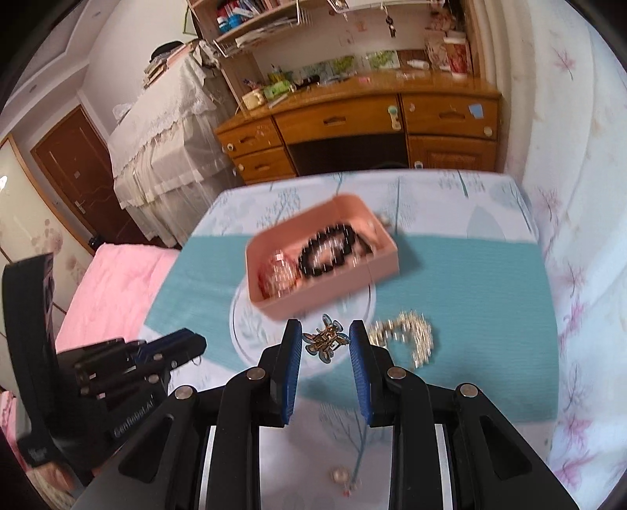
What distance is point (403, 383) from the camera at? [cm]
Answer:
About 7.3 cm
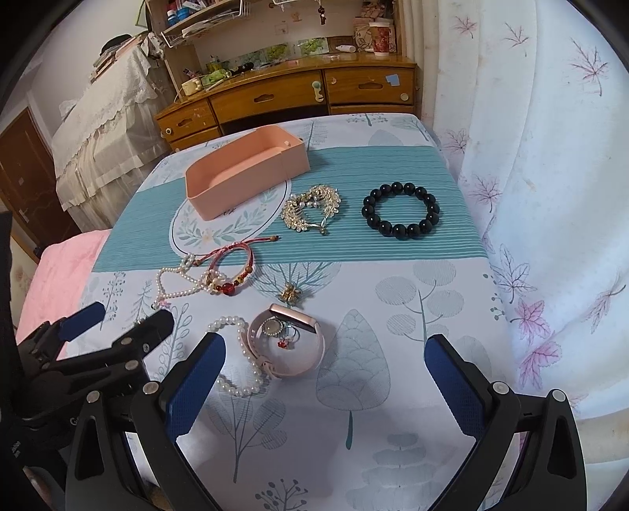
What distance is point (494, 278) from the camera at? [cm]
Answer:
About 20.4 cm
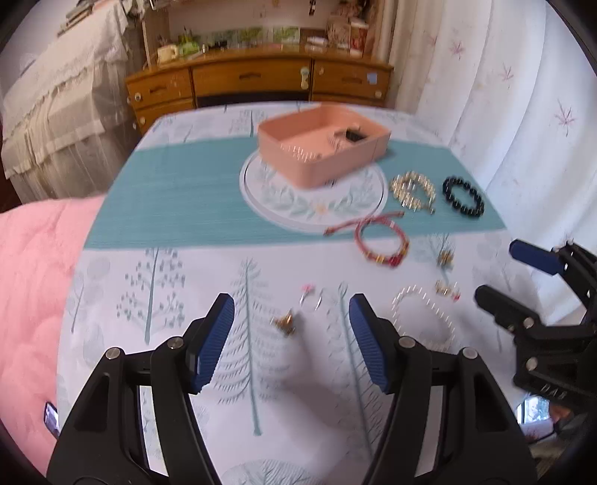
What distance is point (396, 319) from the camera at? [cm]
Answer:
About 19.0 cm
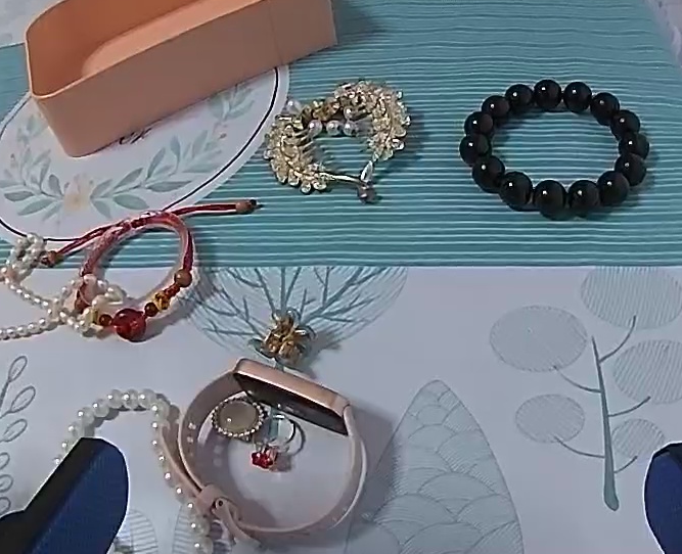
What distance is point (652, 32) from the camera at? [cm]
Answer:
About 33.9 cm
